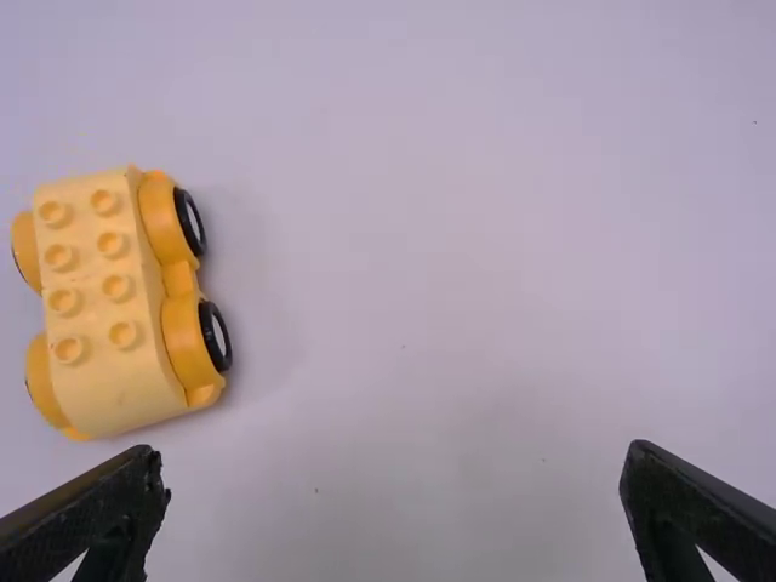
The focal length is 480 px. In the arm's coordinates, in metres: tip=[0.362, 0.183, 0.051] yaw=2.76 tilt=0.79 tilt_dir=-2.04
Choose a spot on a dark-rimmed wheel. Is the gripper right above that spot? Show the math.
Dark-rimmed wheel: pixel (211, 320)
Spot straight below the gripper: (373, 466)
Gap right in the picture ≈ -0.057 m
Gap up in the picture ≈ 0.047 m
Picture right, in the arm's axes = (cos(yaw), sin(yaw)) = (cos(2.76), sin(2.76)) = (-0.928, 0.372)
Picture up, in the arm's axes = (-sin(yaw), cos(yaw)) = (-0.372, -0.928)
Move = gap right * picture right + gap up * picture up = -0.057 * (-0.928, 0.372) + 0.047 * (-0.372, -0.928) = (0.035, -0.065) m
New position = tip + move = (0.362, 0.183) + (0.035, -0.065) = (0.397, 0.118) m
Length of the move = sqrt(0.035^2 + (-0.065)^2) = 0.074 m
Lined up (within 0.02 m)? 0.074 >= 0.02, so no
